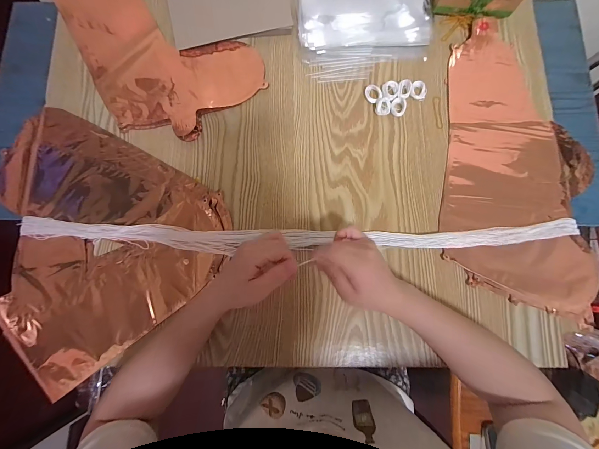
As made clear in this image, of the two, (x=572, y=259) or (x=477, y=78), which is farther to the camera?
(x=477, y=78)

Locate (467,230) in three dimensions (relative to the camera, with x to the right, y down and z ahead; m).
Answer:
(0.243, 0.009, 0.381)

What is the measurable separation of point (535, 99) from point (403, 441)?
0.517 meters

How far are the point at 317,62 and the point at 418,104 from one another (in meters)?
0.175

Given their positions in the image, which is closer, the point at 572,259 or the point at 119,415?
the point at 119,415

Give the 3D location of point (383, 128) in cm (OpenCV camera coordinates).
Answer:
(13.1, -14.9, 41.0)

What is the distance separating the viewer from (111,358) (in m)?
0.356

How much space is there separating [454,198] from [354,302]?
9.22 inches

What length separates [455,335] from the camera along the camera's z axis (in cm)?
32.0

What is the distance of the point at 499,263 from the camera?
1.224ft

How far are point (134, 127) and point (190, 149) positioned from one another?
0.099 m

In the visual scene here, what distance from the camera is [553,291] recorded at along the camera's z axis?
1.215ft

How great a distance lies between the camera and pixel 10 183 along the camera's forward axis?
0.411 m

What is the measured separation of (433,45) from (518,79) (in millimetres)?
142

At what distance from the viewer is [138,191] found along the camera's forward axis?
39.4cm

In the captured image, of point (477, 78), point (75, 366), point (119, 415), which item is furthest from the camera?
point (477, 78)

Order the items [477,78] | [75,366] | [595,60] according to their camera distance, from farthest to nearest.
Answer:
[595,60] → [477,78] → [75,366]

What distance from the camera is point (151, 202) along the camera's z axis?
1.290ft

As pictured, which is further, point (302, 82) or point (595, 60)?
point (595, 60)

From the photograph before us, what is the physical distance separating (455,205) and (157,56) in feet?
1.737

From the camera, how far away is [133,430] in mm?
290

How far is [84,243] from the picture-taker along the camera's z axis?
38.3 centimetres

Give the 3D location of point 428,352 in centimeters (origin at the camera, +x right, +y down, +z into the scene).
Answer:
(17.4, 17.2, 35.6)
